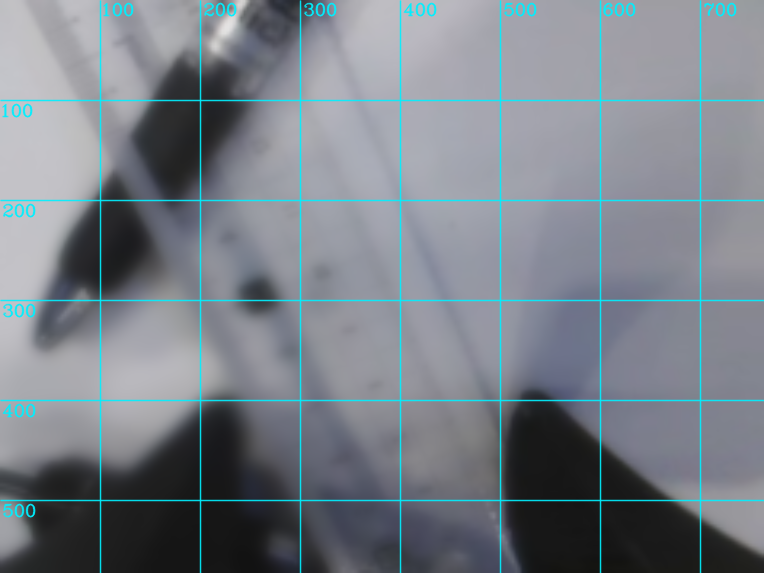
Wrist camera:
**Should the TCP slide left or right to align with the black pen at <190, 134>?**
left

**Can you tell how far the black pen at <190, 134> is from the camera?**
~10.7cm

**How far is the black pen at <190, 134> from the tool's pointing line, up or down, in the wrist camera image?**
4.9cm up

